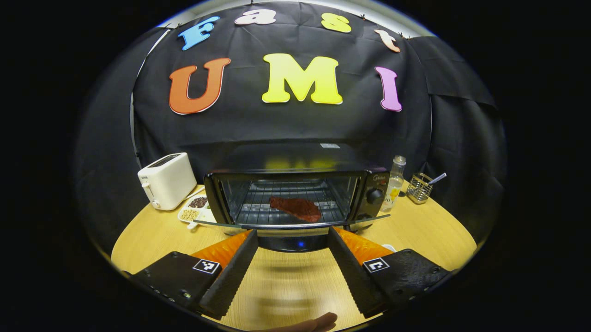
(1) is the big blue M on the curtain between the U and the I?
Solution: Yes, but the M is yellow, not blue
(2) I'd like to know how much farther the white toaster seen at (167,180) is than the surface at (385,240) from where the camera is. Measure in cm. A rough figure will do.
Solution: 5 centimetres
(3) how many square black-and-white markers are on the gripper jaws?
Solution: Two, one on each jaw
(4) Distance of the surface at (270,105) from the lens? Measure in cm. A rough figure will do.
Solution: 55 centimetres
(5) How far back from the lens is the surface at (286,67)? Measure in cm. A rough figure will do.
Solution: 50 centimetres
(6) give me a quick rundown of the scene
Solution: A gripper with orange and black jaws faces a dark toaster oven on a wooden table, with a reddish-brown item visible inside the oven. A white toaster and a white dish are on the left, and a clear bottle and a dark utensil holder are on the right. Colorful letters reading "Fast UMI" hang on a black curtain behind.
